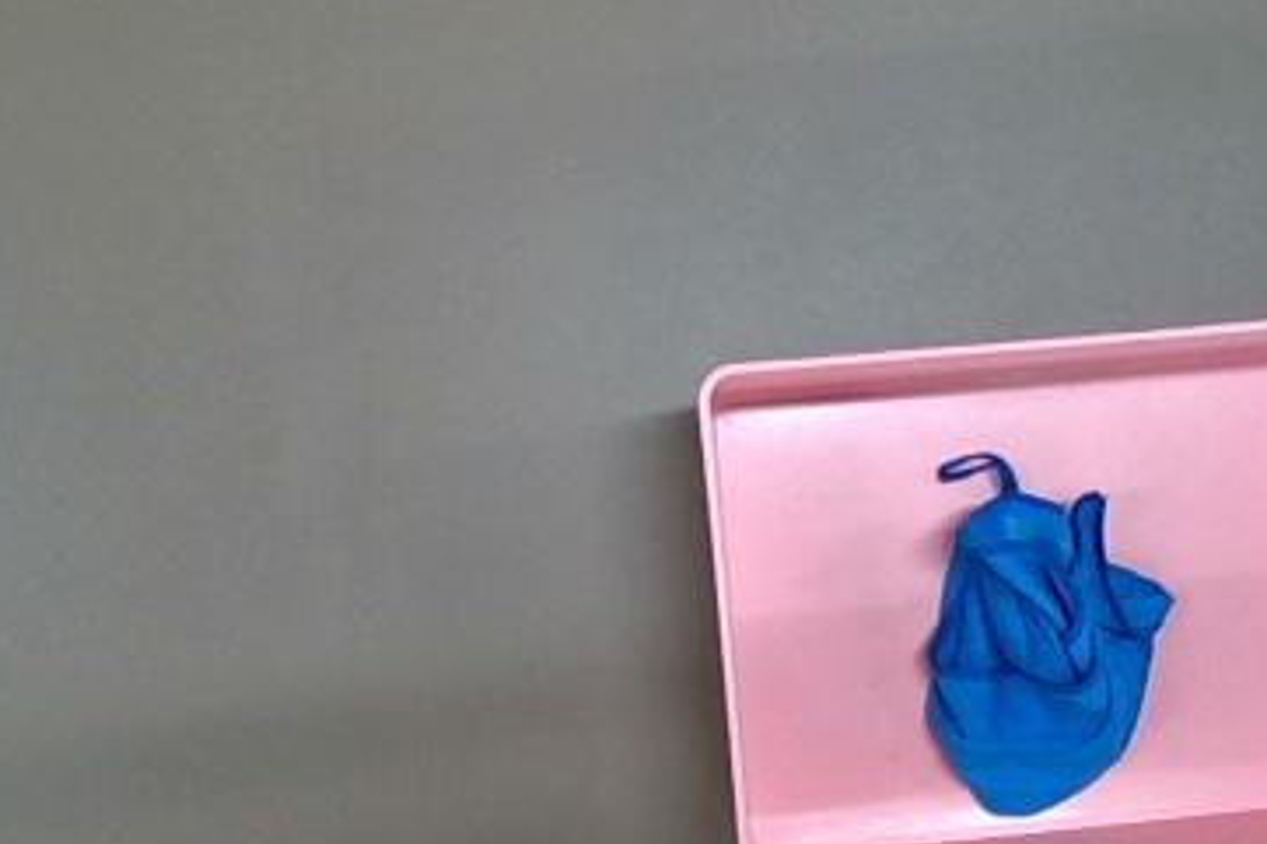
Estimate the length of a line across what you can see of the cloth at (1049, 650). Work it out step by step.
True span ≈ 14.5 cm
Edge pixels: (1042, 809), (1056, 501)
Span in the image = √((1056 − 1042)² + (809 − 501)²) = 308 px
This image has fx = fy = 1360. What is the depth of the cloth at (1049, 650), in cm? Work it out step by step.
Depth = focal length × true span / span in the image = 1360 × 14.5 / 308 = 64.0 cm
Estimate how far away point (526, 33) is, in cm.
60.3
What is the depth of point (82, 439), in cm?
61.7
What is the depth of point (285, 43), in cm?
60.0
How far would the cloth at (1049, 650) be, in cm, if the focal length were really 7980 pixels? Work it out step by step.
Depth = focal length × true span / span in the image = 7980 × 14.5 / 308 = 375.7 cm
